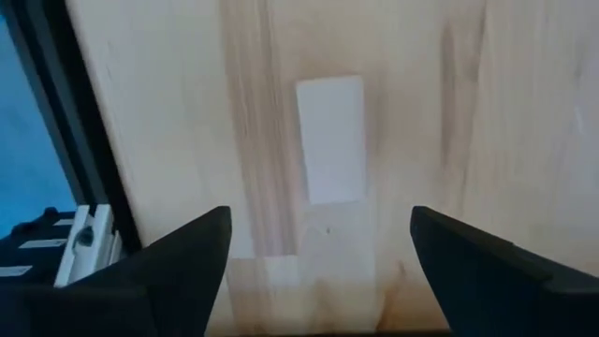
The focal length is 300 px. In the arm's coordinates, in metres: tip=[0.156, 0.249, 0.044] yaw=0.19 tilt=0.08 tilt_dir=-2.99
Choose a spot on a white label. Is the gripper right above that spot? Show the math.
White label: pixel (329, 139)
Spot straight below the gripper: (326, 168)
Error right in the picture ≈ 0.002 m
Error up in the picture ≈ 0.016 m
Picture right, in the arm's axes = (cos(yaw), sin(yaw)) = (cos(0.19), sin(0.19)) = (0.982, 0.189)
Picture up, in the arm's axes = (-sin(yaw), cos(yaw)) = (-0.189, 0.982)
Move = error right × picture right + error up × picture up = 0.002 × (0.982, 0.189) + 0.016 × (-0.189, 0.982) = (-0.001, 0.016) m
Target = tip + move = (0.156, 0.249) + (-0.001, 0.016) = (0.155, 0.265) m
Distance to move = √((-0.001)² + 0.016²) = 0.016 m
Lined up (within 0.02 m)? 0.016 < 0.02, so yes
